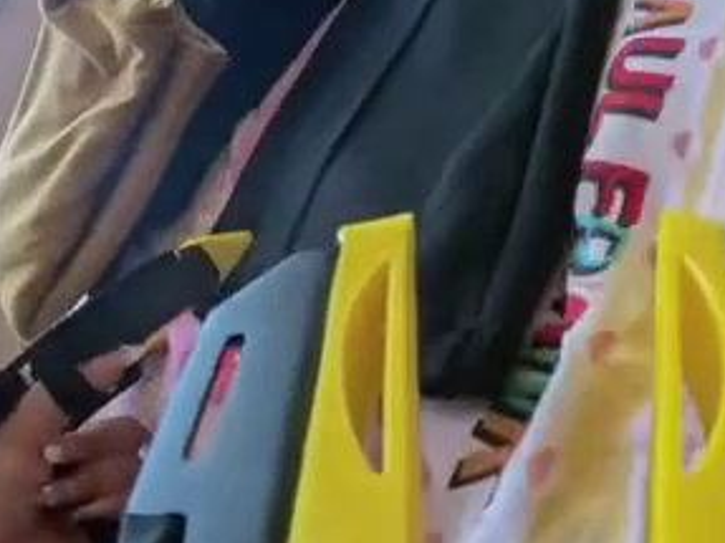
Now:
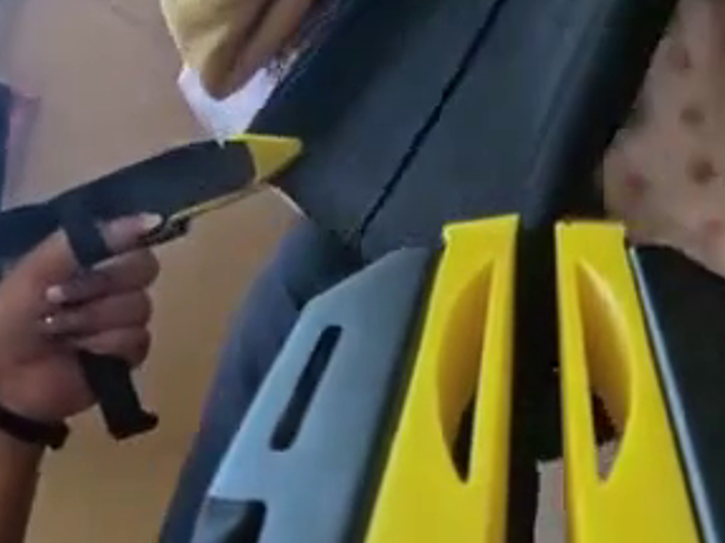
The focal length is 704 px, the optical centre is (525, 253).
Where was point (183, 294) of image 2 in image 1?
hidden
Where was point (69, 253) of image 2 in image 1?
moved
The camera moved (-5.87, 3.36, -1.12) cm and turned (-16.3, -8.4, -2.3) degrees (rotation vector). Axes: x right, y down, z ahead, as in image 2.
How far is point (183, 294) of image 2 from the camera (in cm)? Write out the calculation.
In image 1: hidden, so can't triangulate
Depth by eye ≈ 124.9 cm
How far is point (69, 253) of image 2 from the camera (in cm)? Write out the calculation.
In image 1: it moved, so can't triangulate
Depth by eye ≈ 29.0 cm
